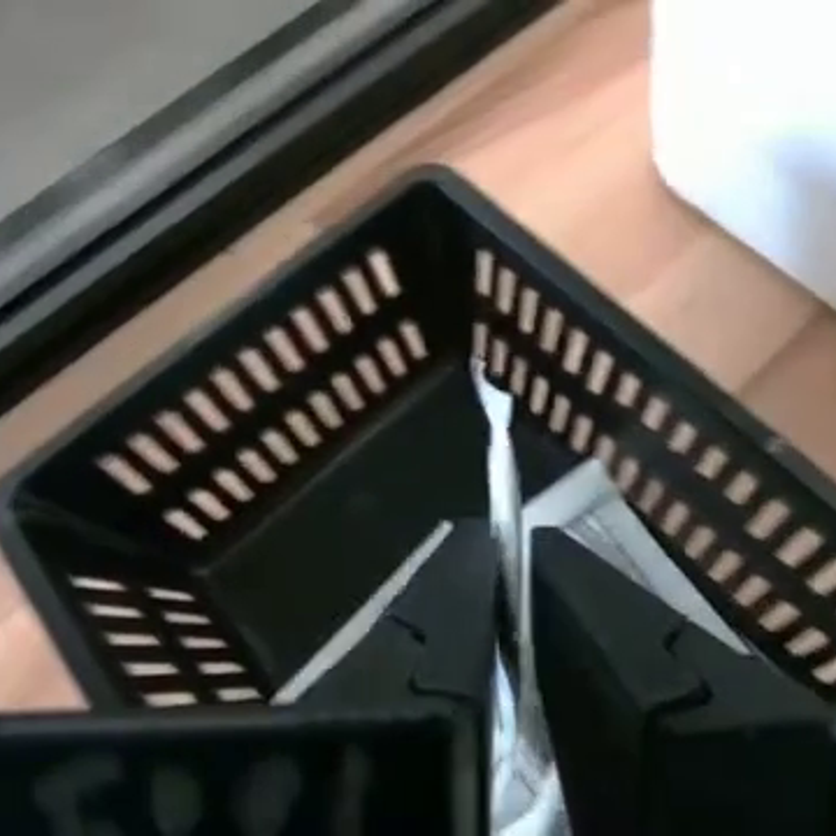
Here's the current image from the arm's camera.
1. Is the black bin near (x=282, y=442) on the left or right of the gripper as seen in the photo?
left
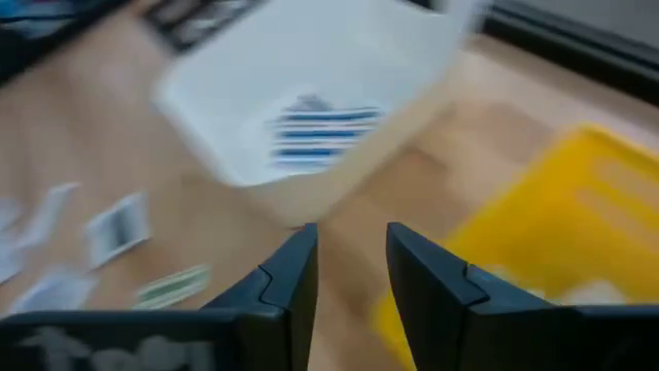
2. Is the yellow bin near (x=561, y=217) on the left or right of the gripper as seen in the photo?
right
